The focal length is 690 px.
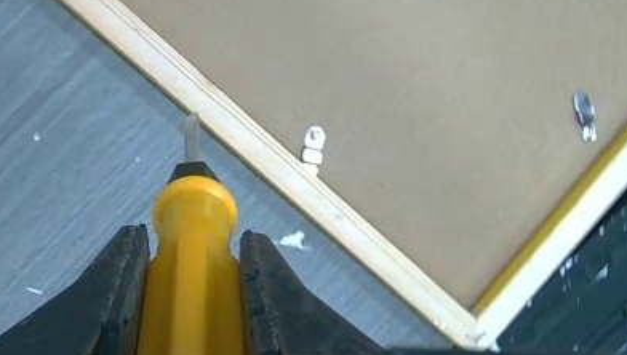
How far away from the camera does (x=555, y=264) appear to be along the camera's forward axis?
0.352m

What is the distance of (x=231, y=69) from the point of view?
0.302 metres

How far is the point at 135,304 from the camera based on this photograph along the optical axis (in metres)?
0.104

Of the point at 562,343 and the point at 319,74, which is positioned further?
the point at 562,343

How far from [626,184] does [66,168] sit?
27.8 cm

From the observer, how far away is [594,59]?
35.7 centimetres

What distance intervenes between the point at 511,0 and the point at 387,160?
9.4 cm

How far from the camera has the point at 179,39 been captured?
0.962 ft

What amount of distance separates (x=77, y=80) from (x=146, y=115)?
3.3cm

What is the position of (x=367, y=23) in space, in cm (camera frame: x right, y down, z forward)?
(2.3, -6.9, 31.6)

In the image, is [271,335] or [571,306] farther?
[571,306]

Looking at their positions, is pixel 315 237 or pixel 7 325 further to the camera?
pixel 315 237

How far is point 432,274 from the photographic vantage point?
13.52 inches

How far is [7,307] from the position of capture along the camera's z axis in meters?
0.294

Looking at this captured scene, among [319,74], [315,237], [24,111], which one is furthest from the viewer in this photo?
[315,237]

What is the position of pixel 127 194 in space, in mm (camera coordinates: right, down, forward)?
(-83, 8, 299)

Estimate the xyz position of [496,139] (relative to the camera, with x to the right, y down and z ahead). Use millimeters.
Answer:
(85, -18, 348)

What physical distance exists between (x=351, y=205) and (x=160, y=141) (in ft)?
0.303

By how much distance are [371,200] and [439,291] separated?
0.178 feet

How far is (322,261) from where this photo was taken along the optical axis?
0.336 meters

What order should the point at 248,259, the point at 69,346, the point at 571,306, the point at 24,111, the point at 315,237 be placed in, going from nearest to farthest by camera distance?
the point at 69,346 → the point at 248,259 → the point at 24,111 → the point at 315,237 → the point at 571,306

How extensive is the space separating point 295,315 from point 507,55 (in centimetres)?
27.3

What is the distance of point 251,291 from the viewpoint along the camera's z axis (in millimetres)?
106
